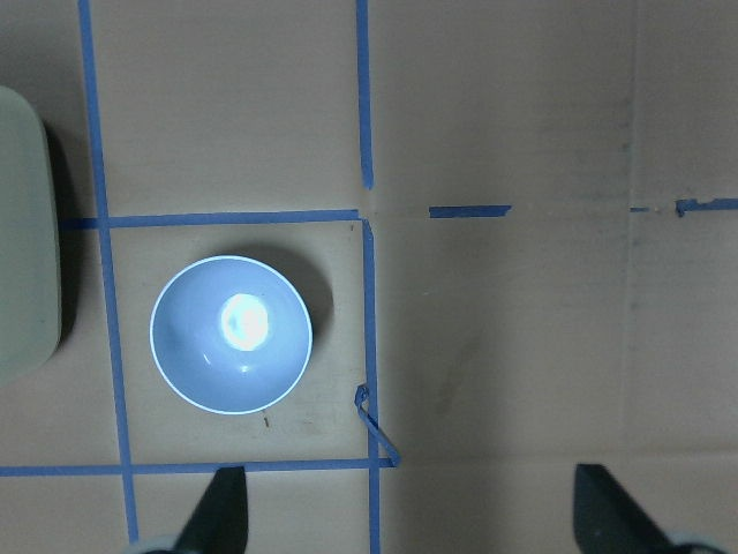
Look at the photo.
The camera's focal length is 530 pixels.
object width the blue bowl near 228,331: 13.5 centimeters
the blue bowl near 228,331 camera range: 49.2 centimeters
